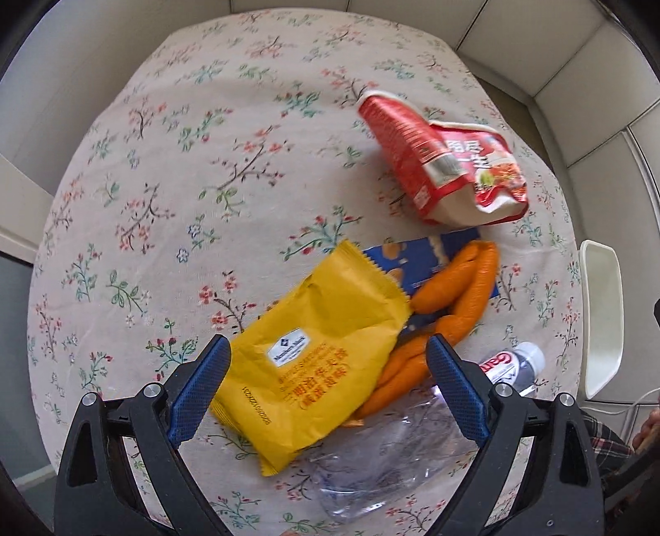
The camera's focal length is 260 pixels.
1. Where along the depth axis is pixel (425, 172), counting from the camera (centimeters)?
12.6 centimeters
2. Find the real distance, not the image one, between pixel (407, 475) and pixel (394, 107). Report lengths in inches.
9.9 inches
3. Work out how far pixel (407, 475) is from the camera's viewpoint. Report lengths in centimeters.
13.4 centimeters
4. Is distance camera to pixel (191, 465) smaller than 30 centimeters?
Yes
